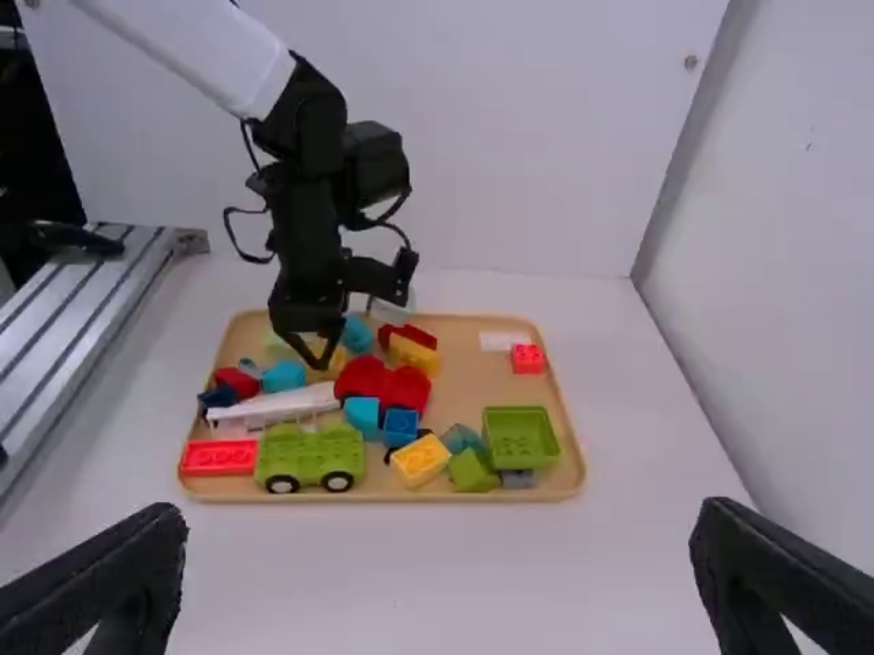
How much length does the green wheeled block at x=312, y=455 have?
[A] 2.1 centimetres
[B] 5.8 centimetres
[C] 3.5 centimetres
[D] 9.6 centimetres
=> [D] 9.6 centimetres
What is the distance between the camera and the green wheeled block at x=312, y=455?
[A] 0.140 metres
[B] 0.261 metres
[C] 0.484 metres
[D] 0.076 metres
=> [C] 0.484 metres
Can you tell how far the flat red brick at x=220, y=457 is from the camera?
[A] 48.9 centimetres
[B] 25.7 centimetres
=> [A] 48.9 centimetres
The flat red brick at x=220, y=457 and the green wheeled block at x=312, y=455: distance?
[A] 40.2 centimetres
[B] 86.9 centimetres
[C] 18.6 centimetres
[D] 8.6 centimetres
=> [D] 8.6 centimetres
